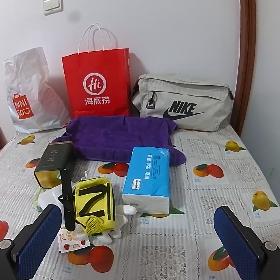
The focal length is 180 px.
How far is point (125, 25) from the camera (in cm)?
56.7
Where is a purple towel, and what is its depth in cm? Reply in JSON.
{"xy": [119, 137], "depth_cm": 58.1}
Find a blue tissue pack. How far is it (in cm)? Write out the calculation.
Location: (147, 179)
Edges: (126, 177), (169, 182)
Size in pixels = √((169 − 126)² + (182 − 177)²) = 43 px
Actual size ≈ 8.6 cm
Depth = focal length × actual size / size in pixels = 180 × 8.6 / 43 = 36.0 cm
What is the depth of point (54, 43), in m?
0.59
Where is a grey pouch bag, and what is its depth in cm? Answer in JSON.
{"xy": [182, 102], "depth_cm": 58.3}
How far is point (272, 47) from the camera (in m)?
0.43
